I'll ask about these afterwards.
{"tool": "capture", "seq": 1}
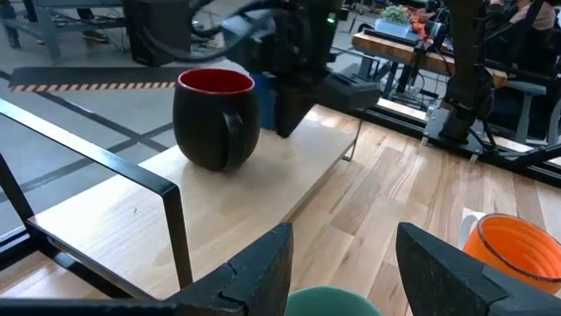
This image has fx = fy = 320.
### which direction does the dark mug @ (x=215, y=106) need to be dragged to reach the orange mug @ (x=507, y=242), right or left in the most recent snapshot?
right

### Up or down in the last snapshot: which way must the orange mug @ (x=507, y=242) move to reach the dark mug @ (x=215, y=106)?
up

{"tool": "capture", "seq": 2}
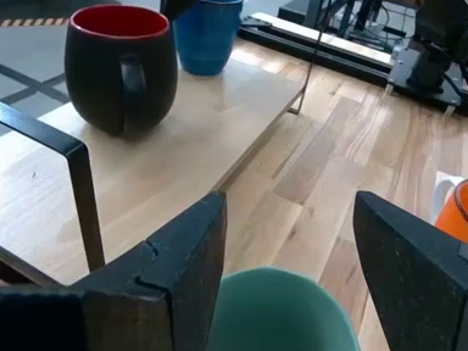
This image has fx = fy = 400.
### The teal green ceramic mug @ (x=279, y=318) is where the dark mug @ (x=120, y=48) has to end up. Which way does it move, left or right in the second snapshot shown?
right

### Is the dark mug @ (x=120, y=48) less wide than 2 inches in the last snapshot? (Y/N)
N

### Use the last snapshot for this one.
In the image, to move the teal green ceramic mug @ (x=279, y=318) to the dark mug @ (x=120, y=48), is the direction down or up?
up

